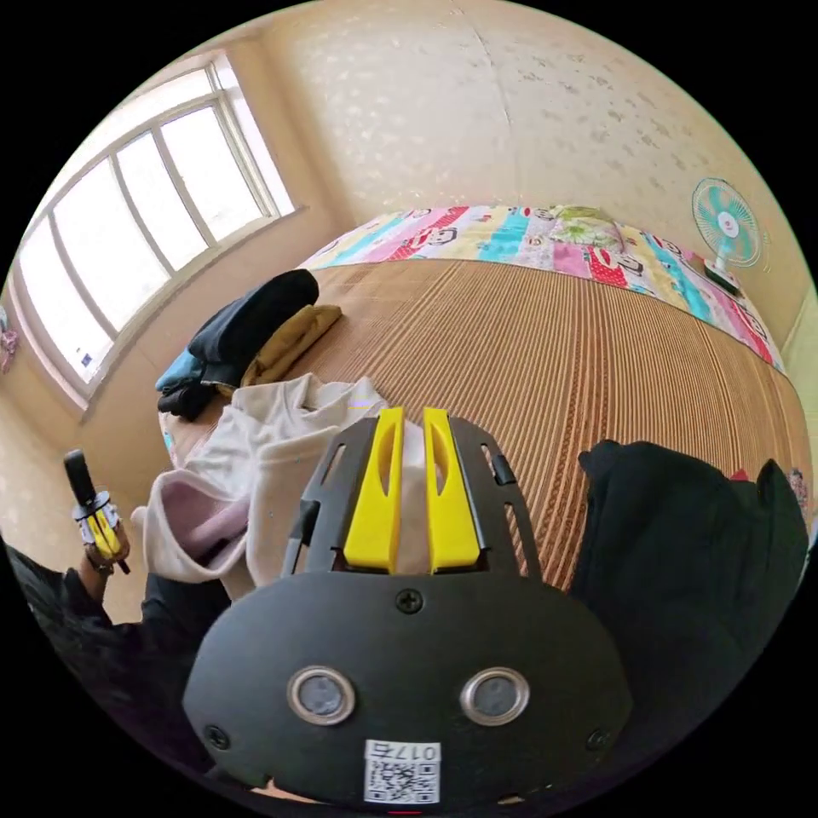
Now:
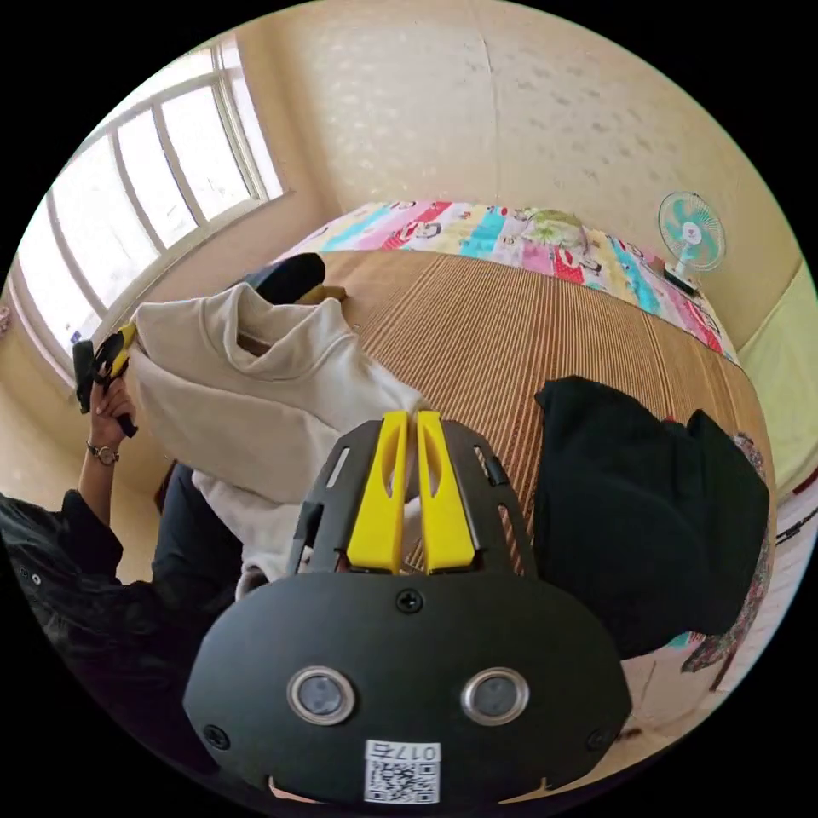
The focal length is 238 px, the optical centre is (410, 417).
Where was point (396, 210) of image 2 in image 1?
[410, 219]
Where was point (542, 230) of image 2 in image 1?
[571, 228]
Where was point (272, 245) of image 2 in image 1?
[283, 262]
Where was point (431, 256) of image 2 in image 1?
[446, 262]
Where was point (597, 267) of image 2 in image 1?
[639, 267]
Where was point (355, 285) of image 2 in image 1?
[356, 302]
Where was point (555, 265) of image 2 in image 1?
[591, 266]
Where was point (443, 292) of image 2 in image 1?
[458, 304]
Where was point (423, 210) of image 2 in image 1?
[438, 216]
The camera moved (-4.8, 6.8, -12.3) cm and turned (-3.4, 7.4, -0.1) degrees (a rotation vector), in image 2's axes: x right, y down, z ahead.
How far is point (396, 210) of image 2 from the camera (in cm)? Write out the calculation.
Match in image 1: (410, 219)
Lens distortion: too large to triangulate
Depth ~ 110.7 cm
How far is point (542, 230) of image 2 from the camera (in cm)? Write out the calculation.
Match in image 1: (571, 228)
Lens distortion: too large to triangulate
Depth ~ 79.6 cm
